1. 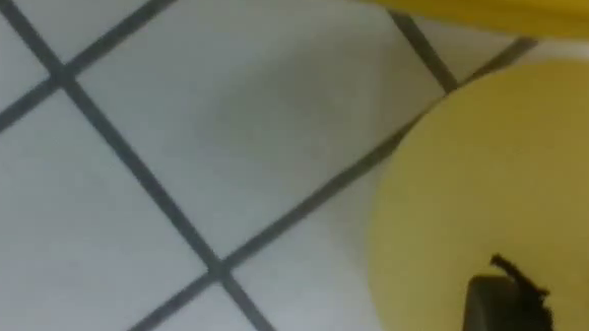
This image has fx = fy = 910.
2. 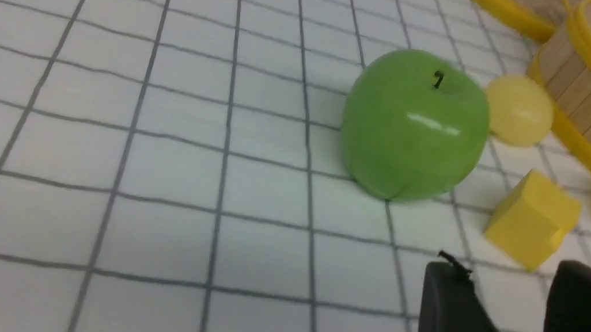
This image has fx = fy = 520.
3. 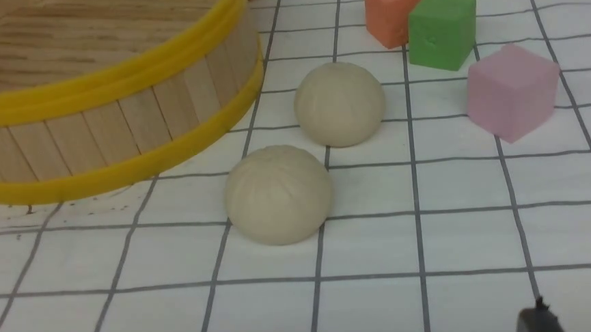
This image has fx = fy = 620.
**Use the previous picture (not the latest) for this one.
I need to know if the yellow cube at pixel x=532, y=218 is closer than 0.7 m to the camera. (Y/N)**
Y

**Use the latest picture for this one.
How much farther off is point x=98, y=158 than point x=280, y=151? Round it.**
~0.05 m

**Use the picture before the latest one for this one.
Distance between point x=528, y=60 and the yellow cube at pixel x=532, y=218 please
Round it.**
~0.26 m

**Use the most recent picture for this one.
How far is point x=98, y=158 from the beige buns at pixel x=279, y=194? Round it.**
~0.11 m

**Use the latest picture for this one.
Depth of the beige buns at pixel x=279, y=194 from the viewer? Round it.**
~0.29 m

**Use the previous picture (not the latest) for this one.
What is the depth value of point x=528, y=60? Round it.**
~0.49 m

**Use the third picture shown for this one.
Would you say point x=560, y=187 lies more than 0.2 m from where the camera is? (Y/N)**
Y

